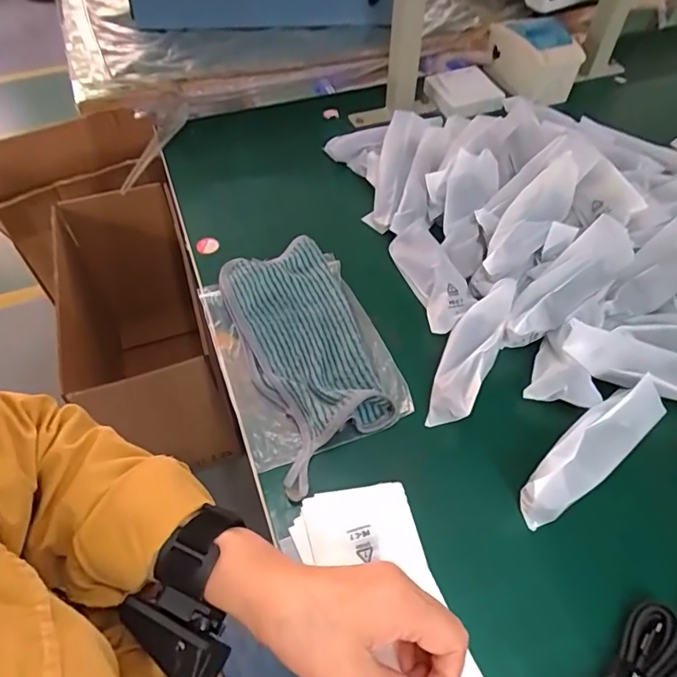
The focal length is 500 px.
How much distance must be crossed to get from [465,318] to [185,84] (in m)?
0.472

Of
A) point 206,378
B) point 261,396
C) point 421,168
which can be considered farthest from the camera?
point 206,378

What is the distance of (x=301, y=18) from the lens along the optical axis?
2.336 ft

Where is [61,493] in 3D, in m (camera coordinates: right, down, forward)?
(-0.168, 0.094, 0.306)

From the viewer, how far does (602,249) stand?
1.530 ft

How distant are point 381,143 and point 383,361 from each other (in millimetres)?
299

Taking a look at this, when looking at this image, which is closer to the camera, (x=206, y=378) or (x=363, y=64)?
(x=363, y=64)

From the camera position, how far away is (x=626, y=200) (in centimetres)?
47.8

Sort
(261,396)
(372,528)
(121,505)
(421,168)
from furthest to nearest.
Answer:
1. (421,168)
2. (261,396)
3. (372,528)
4. (121,505)

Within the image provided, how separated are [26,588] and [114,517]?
88 mm

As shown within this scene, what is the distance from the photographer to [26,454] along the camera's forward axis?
29.5cm

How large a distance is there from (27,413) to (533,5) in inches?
32.19

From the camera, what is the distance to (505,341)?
0.470 m

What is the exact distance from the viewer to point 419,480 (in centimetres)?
41.6

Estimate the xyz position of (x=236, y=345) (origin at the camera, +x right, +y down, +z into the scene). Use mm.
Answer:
(-95, 6, 471)

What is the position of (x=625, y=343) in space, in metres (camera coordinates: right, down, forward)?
(0.244, 0.004, 0.428)

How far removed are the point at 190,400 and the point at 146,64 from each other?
0.567 m

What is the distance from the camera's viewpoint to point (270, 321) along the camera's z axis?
0.486m

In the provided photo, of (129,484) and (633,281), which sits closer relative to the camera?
(129,484)

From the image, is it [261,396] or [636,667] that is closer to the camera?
[636,667]

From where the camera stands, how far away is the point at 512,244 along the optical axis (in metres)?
0.475

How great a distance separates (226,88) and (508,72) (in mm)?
402

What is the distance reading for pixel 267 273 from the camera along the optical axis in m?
0.504
